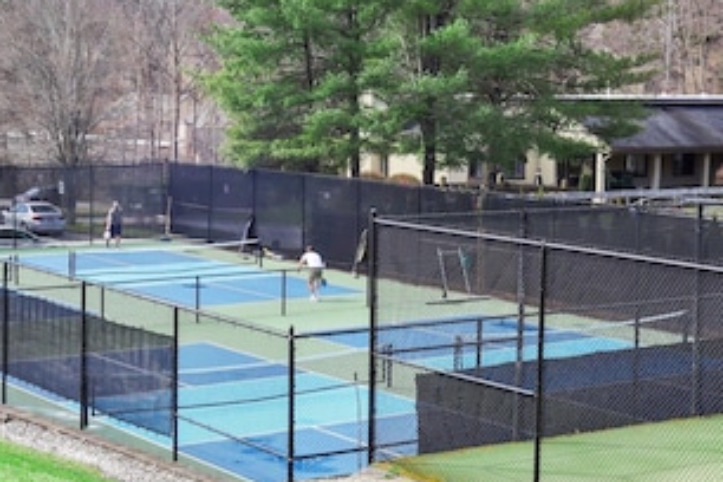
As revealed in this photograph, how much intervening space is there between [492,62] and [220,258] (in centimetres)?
1048

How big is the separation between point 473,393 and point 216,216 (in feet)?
102

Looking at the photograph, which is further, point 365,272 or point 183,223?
point 183,223

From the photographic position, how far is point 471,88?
46.1 m

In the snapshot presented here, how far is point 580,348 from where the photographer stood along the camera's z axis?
27.6 m

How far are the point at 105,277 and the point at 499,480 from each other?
83.1 feet

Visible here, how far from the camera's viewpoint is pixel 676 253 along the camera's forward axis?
29.5 meters

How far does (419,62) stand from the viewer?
45859 mm

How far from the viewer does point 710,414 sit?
2025 centimetres

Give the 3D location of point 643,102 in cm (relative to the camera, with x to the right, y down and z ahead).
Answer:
(1033, -508, 5264)

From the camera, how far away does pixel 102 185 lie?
50.5 m

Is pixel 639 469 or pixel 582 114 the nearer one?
pixel 639 469

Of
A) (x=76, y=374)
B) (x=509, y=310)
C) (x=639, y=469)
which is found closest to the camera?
(x=639, y=469)

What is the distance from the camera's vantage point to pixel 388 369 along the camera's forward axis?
2169 centimetres

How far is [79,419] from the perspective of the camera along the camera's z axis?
21393mm

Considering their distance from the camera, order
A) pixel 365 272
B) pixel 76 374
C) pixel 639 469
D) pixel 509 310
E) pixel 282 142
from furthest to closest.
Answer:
pixel 282 142 > pixel 365 272 > pixel 509 310 > pixel 76 374 > pixel 639 469

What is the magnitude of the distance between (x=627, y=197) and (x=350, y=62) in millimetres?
11004

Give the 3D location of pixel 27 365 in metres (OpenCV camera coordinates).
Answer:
(-5.48, 2.04, 22.74)

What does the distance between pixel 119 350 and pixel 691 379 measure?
833 cm

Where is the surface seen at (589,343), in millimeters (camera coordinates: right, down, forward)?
(4387, 1987, 27590)

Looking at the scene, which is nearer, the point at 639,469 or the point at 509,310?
the point at 639,469

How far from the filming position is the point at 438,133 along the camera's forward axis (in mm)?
45833

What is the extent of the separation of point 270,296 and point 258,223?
8507mm
